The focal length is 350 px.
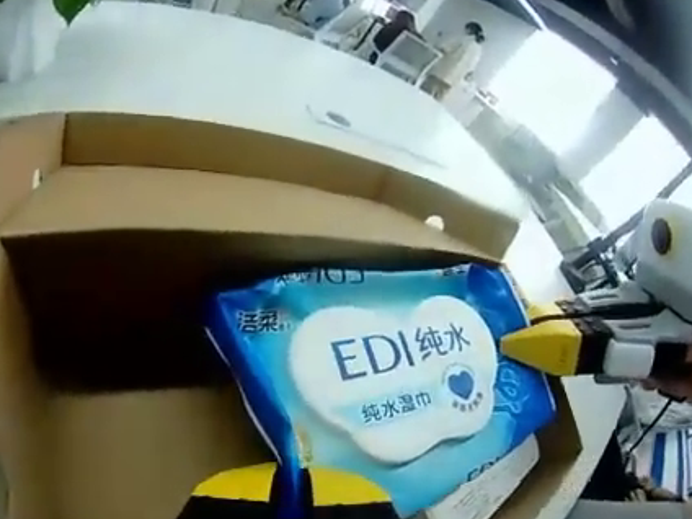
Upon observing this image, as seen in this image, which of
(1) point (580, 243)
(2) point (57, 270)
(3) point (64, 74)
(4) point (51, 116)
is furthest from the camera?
(1) point (580, 243)

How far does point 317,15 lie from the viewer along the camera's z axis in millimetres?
2098

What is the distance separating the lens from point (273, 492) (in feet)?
0.27

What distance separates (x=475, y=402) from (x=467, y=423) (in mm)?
12

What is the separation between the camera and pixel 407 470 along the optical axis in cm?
11.5

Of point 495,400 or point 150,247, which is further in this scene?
point 495,400

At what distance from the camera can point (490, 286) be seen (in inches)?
7.56

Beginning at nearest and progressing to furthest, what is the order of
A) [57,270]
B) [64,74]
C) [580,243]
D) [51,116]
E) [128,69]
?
[57,270] < [51,116] < [64,74] < [128,69] < [580,243]

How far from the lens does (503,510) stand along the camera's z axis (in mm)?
138

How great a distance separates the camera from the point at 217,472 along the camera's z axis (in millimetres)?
134

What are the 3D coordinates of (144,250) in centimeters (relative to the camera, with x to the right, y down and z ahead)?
(-7.0, -0.5, 10.5)

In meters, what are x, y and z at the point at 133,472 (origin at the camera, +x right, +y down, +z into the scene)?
(-0.095, 0.095, 0.112)

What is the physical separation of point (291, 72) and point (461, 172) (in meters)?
0.38

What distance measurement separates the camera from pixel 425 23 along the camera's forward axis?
4.70 meters

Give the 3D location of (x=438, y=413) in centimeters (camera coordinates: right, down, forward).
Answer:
(4.2, 6.5, 13.5)

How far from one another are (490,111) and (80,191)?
479.5 cm

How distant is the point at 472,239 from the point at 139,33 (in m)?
0.61

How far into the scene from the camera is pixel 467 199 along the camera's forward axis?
0.930 ft

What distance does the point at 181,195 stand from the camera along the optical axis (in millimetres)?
158

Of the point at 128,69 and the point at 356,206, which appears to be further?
the point at 128,69

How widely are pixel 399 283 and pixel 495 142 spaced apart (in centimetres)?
460.1

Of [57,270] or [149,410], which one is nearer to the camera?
[57,270]

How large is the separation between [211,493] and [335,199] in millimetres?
229
